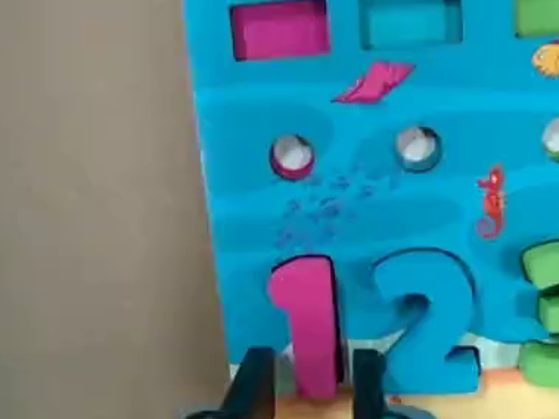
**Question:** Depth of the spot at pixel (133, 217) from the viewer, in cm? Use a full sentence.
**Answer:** The camera is separated from the spot at pixel (133, 217) by 17.9 centimetres.

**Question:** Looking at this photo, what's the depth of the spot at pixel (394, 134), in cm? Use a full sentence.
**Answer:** From where the picture was taken, the spot at pixel (394, 134) is about 13.7 centimetres away.

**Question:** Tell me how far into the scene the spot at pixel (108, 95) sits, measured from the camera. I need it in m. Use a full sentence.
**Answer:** The z-distance from the camera to the spot at pixel (108, 95) is 0.173 metres.

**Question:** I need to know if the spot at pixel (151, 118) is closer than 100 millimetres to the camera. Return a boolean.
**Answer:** False

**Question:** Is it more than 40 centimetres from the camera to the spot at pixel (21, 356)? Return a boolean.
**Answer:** False

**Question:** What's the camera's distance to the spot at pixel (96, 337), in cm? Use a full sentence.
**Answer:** The camera is separated from the spot at pixel (96, 337) by 19.1 centimetres.

